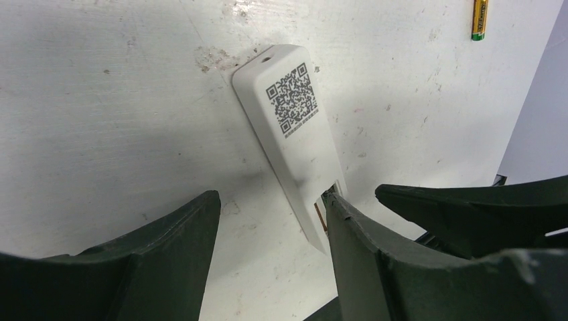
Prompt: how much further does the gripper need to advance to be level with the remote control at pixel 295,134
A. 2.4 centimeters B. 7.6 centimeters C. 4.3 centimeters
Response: A

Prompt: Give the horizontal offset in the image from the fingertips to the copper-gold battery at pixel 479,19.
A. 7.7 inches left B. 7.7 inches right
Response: B

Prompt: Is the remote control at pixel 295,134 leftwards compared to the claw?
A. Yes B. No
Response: B

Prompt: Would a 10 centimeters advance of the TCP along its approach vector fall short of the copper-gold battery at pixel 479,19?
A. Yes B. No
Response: A

